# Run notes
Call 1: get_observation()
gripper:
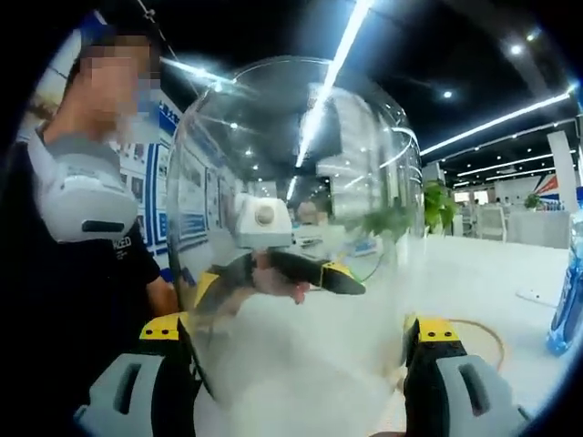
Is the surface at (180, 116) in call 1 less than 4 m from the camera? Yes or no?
Yes
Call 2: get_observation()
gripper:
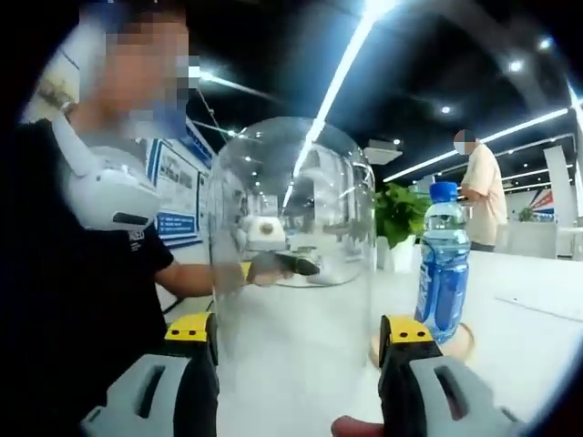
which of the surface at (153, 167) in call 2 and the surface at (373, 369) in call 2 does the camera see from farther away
surface at (153, 167) in call 2
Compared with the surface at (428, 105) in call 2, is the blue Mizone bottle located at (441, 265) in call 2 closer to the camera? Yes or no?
Yes
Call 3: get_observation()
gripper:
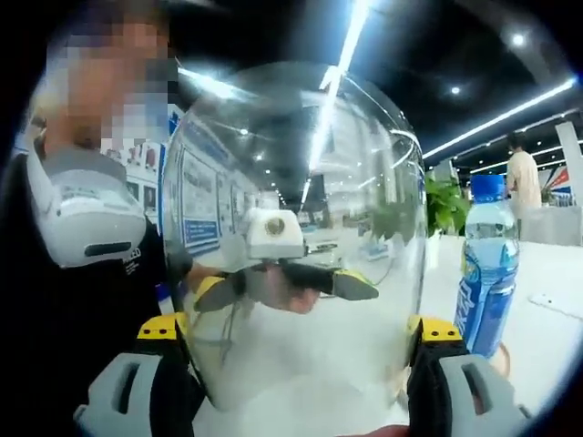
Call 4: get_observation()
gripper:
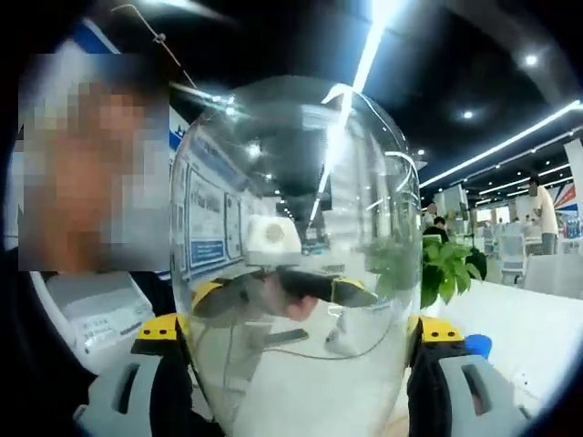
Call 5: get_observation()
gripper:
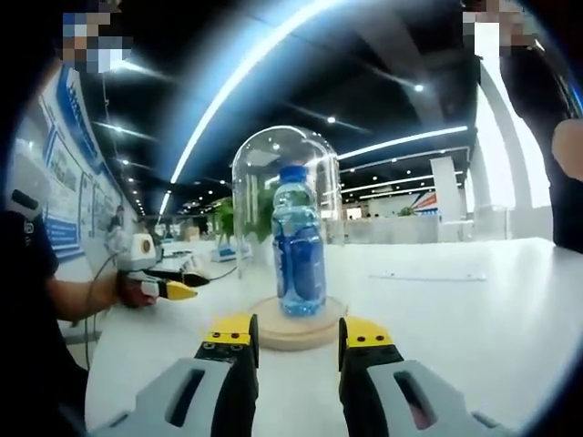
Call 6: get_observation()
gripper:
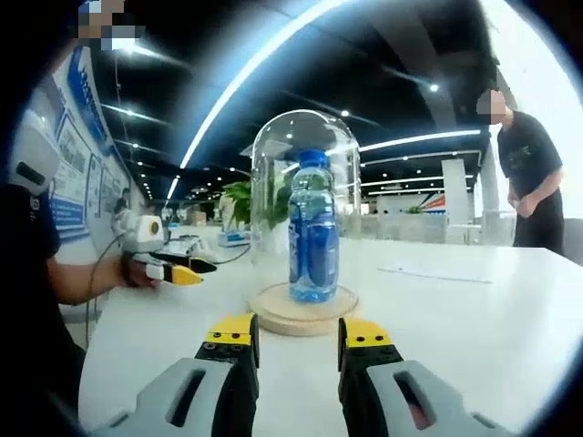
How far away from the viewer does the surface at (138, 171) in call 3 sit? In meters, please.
1.23
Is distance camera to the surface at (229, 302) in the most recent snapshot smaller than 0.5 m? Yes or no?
Yes
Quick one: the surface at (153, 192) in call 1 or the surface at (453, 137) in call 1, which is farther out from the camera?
surface at (453, 137) in call 1
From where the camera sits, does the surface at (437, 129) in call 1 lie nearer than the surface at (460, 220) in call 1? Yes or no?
Yes
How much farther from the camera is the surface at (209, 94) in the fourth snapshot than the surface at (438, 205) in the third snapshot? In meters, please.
1.40
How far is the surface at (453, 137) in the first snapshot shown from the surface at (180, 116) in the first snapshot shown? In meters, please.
5.02
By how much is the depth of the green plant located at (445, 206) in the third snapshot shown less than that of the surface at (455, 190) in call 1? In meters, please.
3.63
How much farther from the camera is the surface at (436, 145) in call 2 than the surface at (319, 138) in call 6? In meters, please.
2.76
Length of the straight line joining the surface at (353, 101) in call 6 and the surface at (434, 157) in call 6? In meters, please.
3.05
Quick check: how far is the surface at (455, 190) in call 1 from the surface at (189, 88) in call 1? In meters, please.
6.42
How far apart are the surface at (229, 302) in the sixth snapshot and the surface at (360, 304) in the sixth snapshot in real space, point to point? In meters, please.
0.19
